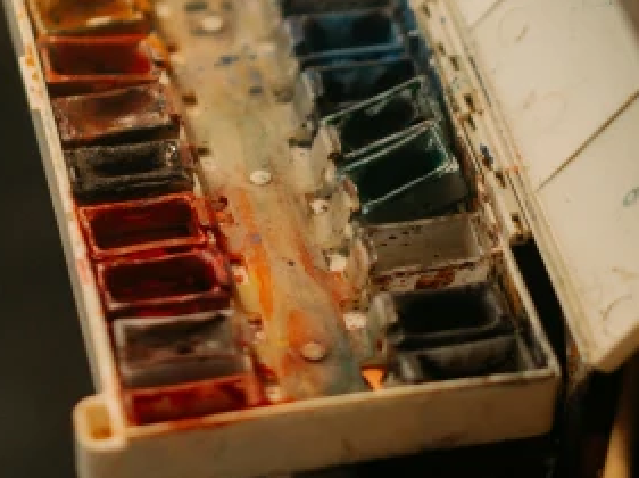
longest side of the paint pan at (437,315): 1.2 inches
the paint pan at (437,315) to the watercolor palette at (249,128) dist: 3.2 inches
